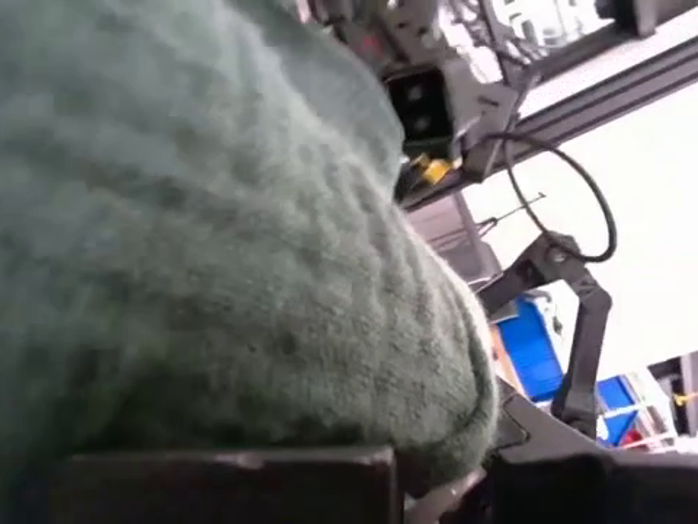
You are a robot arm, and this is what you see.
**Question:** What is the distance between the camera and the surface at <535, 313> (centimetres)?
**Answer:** about 220.1 cm

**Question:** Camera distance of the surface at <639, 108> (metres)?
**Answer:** about 0.460 m

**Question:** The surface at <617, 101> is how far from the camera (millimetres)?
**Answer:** about 461 mm

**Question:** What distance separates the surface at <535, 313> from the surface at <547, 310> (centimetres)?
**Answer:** about 6.8 cm

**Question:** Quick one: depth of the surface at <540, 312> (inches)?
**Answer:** about 86.5 in

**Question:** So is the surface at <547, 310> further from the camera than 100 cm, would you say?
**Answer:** yes

